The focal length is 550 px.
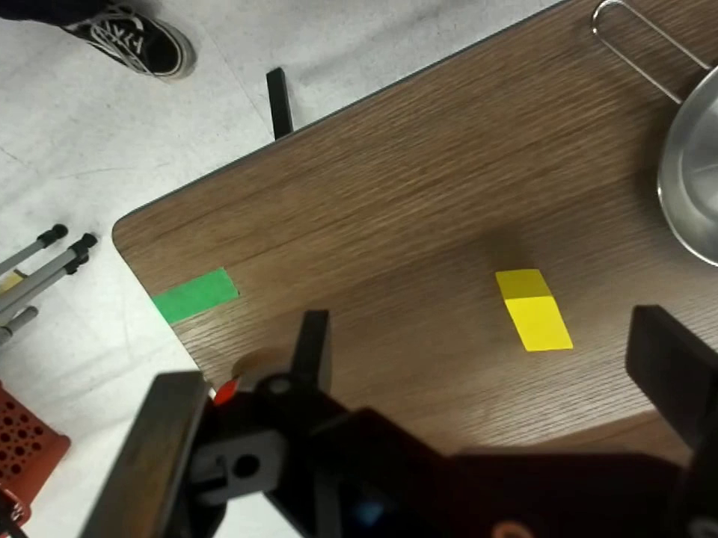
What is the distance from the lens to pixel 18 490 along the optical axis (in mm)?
1202

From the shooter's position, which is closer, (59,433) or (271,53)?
(271,53)

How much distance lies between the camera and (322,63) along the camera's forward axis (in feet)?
3.21

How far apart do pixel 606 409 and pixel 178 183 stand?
36.28 inches

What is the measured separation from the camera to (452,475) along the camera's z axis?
0.08 meters

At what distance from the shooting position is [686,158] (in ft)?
1.02

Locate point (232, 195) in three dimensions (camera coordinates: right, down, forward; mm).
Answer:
(-80, -47, 352)

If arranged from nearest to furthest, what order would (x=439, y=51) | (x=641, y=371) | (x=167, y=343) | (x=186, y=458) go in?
(x=186, y=458), (x=641, y=371), (x=439, y=51), (x=167, y=343)

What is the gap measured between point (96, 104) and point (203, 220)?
2.735ft

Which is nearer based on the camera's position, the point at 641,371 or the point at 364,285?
the point at 641,371

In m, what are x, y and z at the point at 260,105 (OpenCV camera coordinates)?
(-0.180, -0.300, 1.016)

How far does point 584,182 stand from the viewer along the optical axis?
327mm

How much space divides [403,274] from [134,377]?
1093 mm

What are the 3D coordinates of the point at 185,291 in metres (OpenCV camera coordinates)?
(-0.119, 0.016, 0.383)

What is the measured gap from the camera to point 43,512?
4.903 ft

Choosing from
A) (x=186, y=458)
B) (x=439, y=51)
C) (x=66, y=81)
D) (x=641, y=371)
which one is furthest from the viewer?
(x=66, y=81)

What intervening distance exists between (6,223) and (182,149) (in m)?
0.42

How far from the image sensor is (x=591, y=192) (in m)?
0.33

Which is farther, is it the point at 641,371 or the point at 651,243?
the point at 651,243

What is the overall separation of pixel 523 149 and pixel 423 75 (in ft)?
0.24

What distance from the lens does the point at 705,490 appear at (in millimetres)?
74

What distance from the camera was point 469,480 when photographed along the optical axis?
7.8cm

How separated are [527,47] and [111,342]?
1182mm
